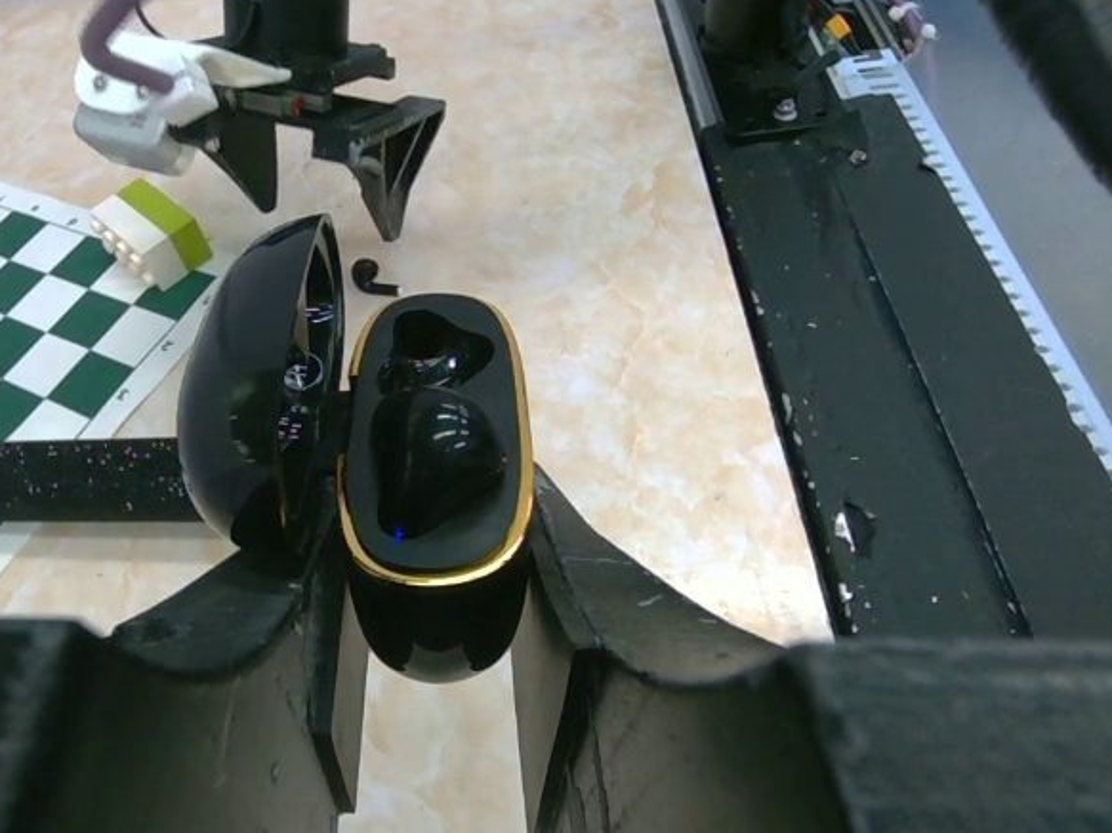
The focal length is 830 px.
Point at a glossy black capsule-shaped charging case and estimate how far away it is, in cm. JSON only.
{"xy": [380, 460], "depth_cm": 9.7}
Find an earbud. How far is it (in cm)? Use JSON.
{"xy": [365, 269], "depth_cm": 47.2}
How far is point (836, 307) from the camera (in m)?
0.41
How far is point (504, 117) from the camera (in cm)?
54.8
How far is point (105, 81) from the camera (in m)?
0.31
